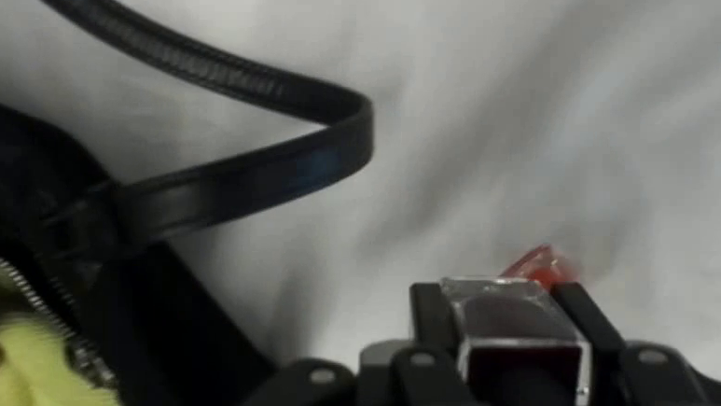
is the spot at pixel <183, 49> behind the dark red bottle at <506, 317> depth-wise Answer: yes
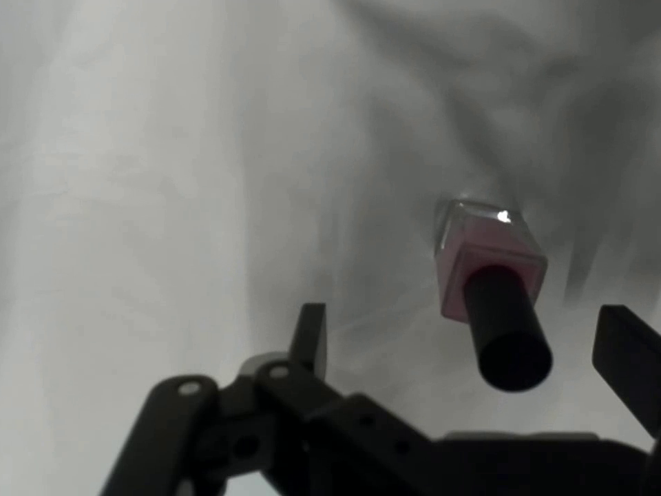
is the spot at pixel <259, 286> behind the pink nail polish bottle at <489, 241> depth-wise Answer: yes
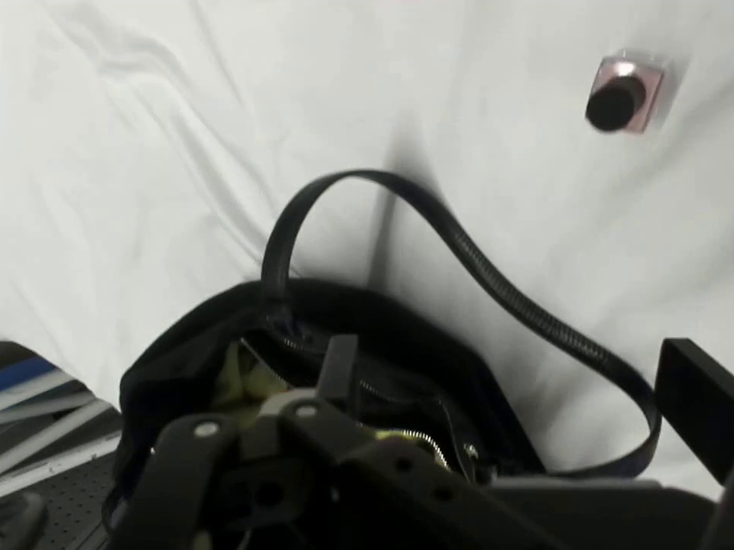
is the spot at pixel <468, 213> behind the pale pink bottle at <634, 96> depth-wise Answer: yes
